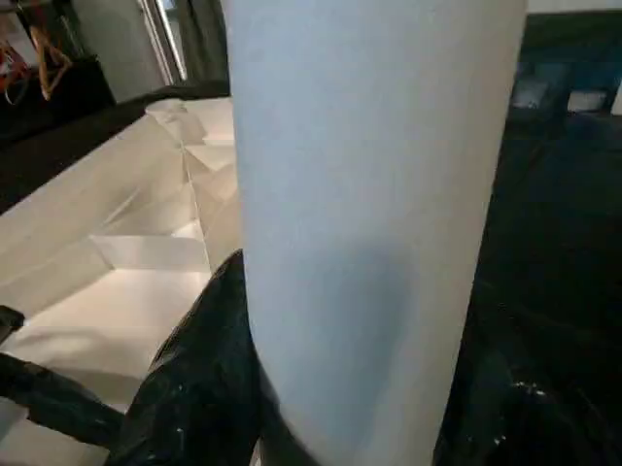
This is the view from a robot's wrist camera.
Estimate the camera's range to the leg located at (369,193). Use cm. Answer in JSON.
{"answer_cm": 5.4}

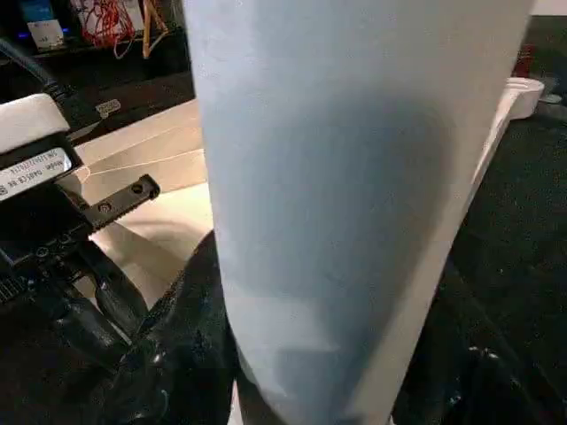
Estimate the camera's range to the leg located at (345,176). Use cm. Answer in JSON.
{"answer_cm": 4.9}

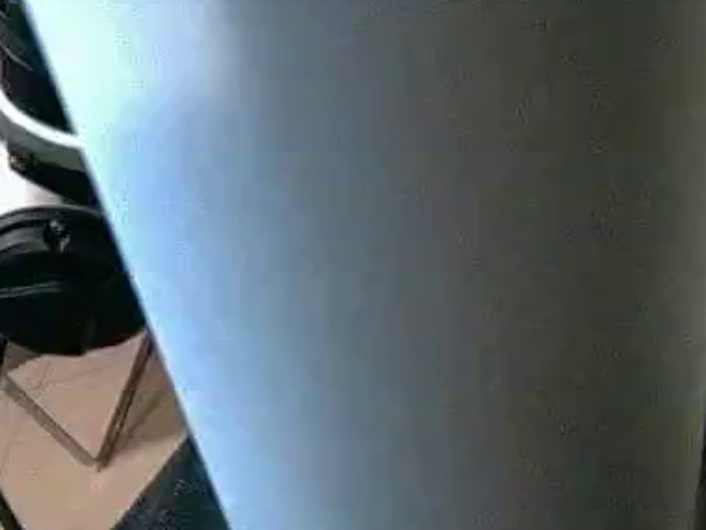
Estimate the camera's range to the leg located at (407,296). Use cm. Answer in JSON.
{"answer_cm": 4.4}

